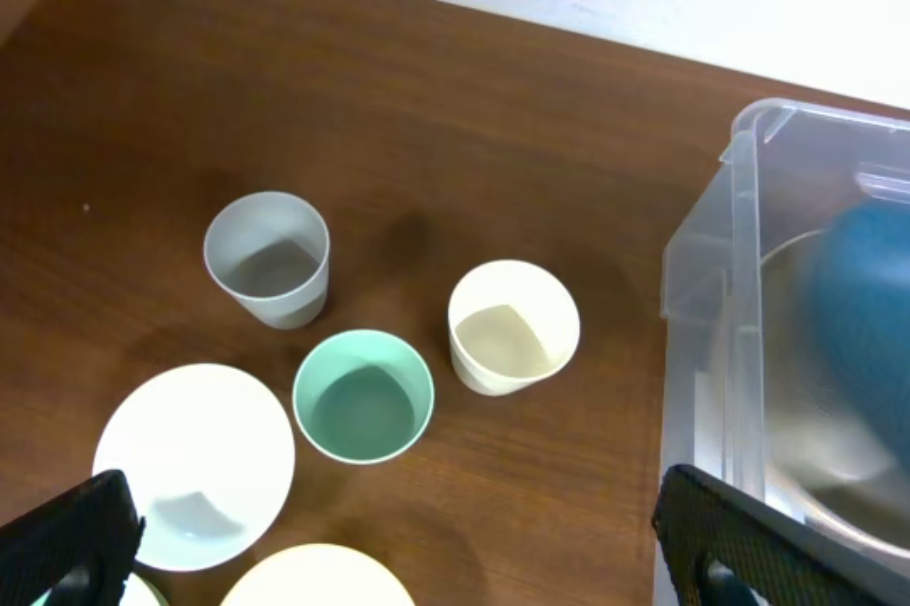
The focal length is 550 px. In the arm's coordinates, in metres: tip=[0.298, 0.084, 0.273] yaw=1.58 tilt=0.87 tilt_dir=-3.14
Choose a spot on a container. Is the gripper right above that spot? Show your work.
Container: at (814, 159)
Where the gripper would land: (396, 531)
Gap right in the picture: about 0.256 m
Gap up in the picture: about 0.213 m
Picture right, in the arm's axes = (cos(yaw), sin(yaw)) = (cos(1.58), sin(1.58)) = (-0.009, 1.000)
Picture up, in the arm's axes = (-sin(yaw), cos(yaw)) = (-1.000, -0.009)
Move = gap right * picture right + gap up * picture up = 0.256 * (-0.009, 1.000) + 0.213 * (-1.000, -0.009) = (-0.215, 0.254) m
New position = tip + move = (0.298, 0.084) + (-0.215, 0.254) = (0.083, 0.338) m
Length of the move = sqrt((-0.215)^2 + 0.254^2) = 0.333 m
Lined up (within 0.02 m)? 0.333 >= 0.02, so no
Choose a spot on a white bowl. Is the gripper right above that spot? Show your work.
White bowl: at (196, 438)
Where the gripper would land: (396, 531)
Gap right in the picture: about -0.137 m
Gap up in the picture: about 0.057 m
Picture right, in the arm's axes = (cos(yaw), sin(yaw)) = (cos(1.58), sin(1.58)) = (-0.009, 1.000)
Picture up, in the arm's axes = (-sin(yaw), cos(yaw)) = (-1.000, -0.009)
Move = gap right * picture right + gap up * picture up = -0.137 * (-0.009, 1.000) + 0.057 * (-1.000, -0.009) = (-0.056, -0.138) m
New position = tip + move = (0.298, 0.084) + (-0.056, -0.138) = (0.242, -0.054) m
Length of the move = sqrt((-0.056)^2 + (-0.138)^2) = 0.149 m
Lined up (within 0.02 m)? 0.149 >= 0.02, so no
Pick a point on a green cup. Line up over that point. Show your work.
Green cup: at (364, 388)
Where the gripper would land: (396, 531)
Gap right in the picture: about -0.024 m
Gap up in the picture: about 0.092 m
Picture right, in the arm's axes = (cos(yaw), sin(yaw)) = (cos(1.58), sin(1.58)) = (-0.009, 1.000)
Picture up, in the arm's axes = (-sin(yaw), cos(yaw)) = (-1.000, -0.009)
Move = gap right * picture right + gap up * picture up = -0.024 * (-0.009, 1.000) + 0.092 * (-1.000, -0.009) = (-0.092, -0.025) m
New position = tip + move = (0.298, 0.084) + (-0.092, -0.025) = (0.206, 0.059) m
Length of the move = sqrt((-0.092)^2 + (-0.025)^2) = 0.095 m
Already lined up (within 0.02 m)? 0.095 >= 0.02, so no
